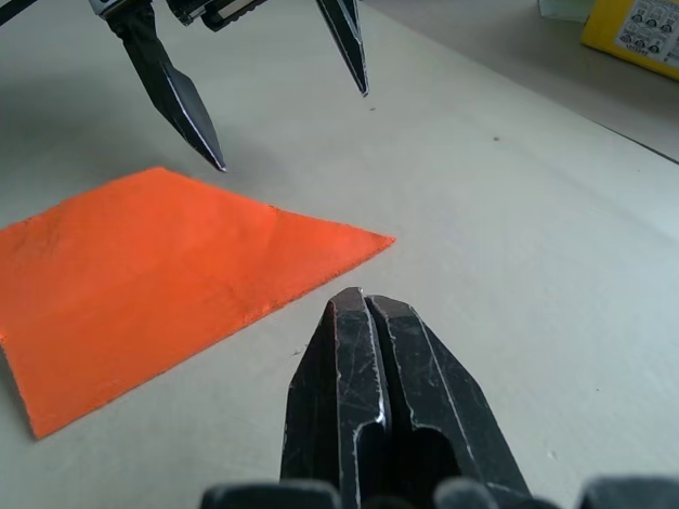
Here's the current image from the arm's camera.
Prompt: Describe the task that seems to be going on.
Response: Handling or folding a flat piece of material with robot grippers.

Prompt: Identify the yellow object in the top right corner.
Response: It appears to be a yellow box or package with a white label showing small printed pictures.

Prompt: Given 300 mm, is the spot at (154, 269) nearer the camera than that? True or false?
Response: true

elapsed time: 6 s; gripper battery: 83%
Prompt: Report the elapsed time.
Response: 6 seconds.

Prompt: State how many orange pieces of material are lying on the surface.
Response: There is one orange piece.

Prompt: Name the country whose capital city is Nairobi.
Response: Nairobi is the capital of Kenya.

